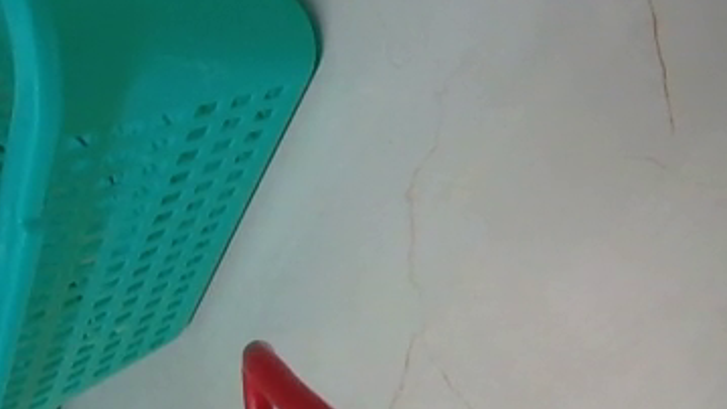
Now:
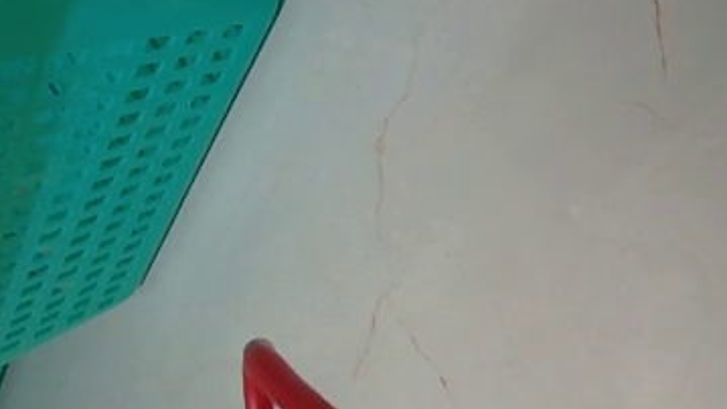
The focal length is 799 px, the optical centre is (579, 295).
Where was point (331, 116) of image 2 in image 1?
[364, 167]
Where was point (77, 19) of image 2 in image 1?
[135, 94]
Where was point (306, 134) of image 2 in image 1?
[342, 184]
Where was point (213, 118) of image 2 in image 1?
[255, 170]
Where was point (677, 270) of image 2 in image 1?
[690, 311]
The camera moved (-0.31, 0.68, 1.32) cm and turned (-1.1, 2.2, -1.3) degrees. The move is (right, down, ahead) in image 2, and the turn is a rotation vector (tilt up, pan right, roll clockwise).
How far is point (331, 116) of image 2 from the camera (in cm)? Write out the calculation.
Match in image 1: (364, 167)
Lens distortion: small
Without the rotation = (364, 167) rotated by (1.1, -2.2, 1.3) degrees = (333, 144)
Parallax in y = 144 - 116 = 28 px
Pixels from centre = 144 - 295 = -151 px
Depth = (focal length * move down - pixels from centre * move ahead) / parallax = (799 * 0.68 - (-151) * 1.32) / 28 = (543.32 - (-199.32)) / 28 = 742.64 / 28 = 26.5 cm
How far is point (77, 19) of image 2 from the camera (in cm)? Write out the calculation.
Match in image 1: (135, 94)
Lens distortion: small
Without the rotation = (135, 94) rotated by (1.1, -2.2, 1.3) degrees = (97, 62)
Parallax in y = 62 - 19 = 43 px
Pixels from centre = 62 - 295 = -233 px
Depth = (focal length * move down - pixels from centre * move ahead) / parallax = (799 * 0.68 - (-233) * 1.32) / 43 = (543.32 - (-307.56)) / 43 = 850.88 / 43 = 19.8 cm
